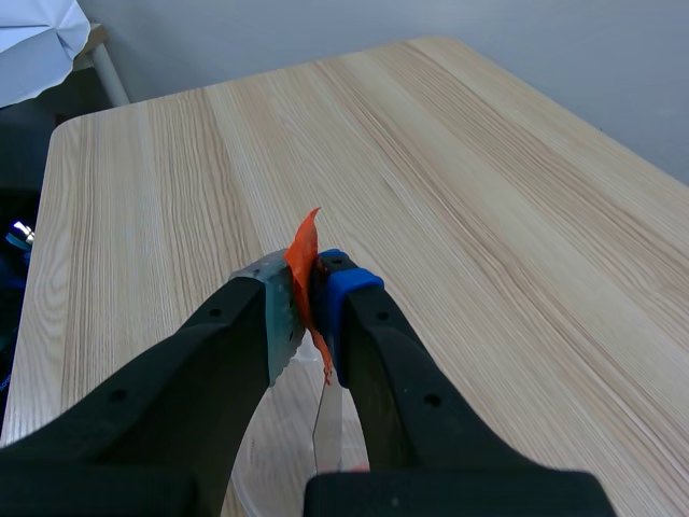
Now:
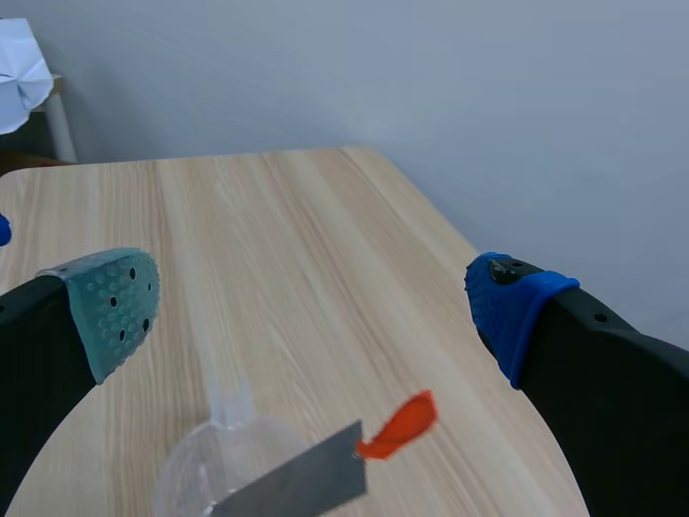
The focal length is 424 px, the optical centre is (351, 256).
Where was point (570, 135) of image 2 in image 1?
out of view
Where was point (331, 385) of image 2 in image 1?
[435, 301]
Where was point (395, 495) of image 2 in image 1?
[540, 428]
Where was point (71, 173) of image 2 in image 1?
[121, 114]
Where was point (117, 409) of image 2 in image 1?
hidden
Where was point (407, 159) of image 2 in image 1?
[488, 41]
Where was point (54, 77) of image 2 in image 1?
[93, 24]
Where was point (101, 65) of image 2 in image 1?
[135, 0]
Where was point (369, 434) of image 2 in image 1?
[494, 355]
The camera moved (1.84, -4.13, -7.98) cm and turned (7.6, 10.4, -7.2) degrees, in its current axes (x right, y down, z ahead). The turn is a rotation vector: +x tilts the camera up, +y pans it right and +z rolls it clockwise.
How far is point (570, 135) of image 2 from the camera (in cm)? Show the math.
Same point in image 1: out of view, so can't triangulate
Depth by eye ≈ 72.3 cm
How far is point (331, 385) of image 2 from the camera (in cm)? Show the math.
Same point in image 1: (435, 301)
Lens distortion: small
Without the rotation = (435, 301) rotated by (-7.6, -10.4, 7.2) degrees = (348, 363)
Parallax in y = 363 - 385 = -22 px
Pixels from centre = 363 - 256 = 107 px
Depth = (focal length · move down - pixels from centre · move ahead) / parallax = (424 · (-4.13) - 107 · (-7.98)) / (-22) = (-1751.12 - (-853.86)) / (-22) = -897.26 / (-22) = 40.8 cm
